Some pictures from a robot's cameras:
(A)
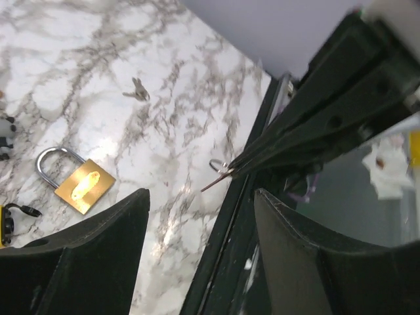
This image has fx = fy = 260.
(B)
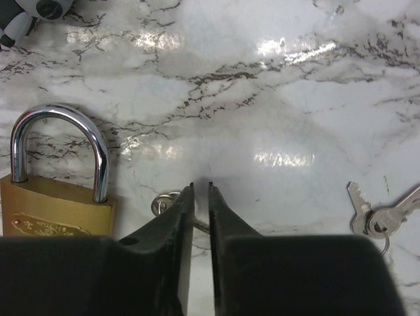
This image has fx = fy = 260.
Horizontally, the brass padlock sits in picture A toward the left.
